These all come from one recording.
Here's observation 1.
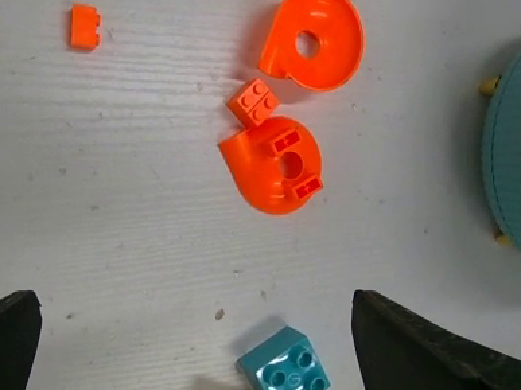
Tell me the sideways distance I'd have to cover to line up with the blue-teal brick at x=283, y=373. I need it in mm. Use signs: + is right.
39
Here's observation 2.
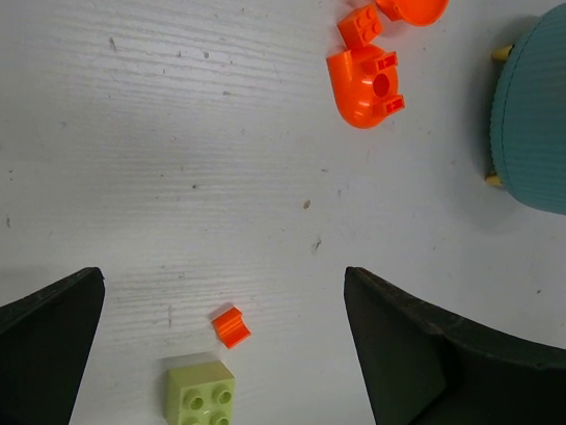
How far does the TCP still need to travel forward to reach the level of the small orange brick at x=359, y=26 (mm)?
138
